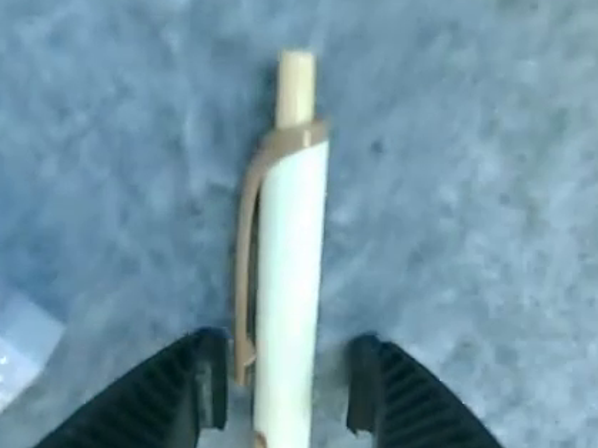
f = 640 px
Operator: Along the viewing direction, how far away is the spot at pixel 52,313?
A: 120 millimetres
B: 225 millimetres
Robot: A
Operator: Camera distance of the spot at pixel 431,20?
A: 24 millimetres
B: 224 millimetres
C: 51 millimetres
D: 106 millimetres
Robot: D
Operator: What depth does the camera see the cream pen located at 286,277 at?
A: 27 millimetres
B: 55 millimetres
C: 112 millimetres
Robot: C
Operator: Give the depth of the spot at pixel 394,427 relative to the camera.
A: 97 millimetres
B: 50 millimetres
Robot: A
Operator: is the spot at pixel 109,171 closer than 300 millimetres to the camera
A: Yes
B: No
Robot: A
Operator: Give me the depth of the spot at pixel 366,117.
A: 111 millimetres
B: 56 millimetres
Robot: A
